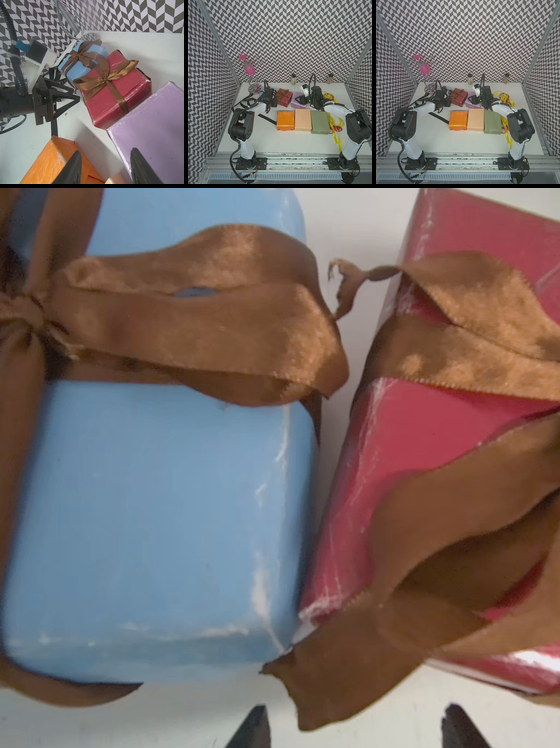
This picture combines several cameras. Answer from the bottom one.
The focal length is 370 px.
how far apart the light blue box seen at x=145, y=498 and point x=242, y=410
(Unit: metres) 0.033 metres
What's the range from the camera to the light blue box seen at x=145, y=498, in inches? 3.8 inches
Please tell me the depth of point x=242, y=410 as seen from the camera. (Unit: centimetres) 10.2 centimetres
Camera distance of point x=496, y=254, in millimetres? 116 millimetres
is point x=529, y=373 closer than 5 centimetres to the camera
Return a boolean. false
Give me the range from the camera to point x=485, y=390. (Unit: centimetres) 9.8 centimetres
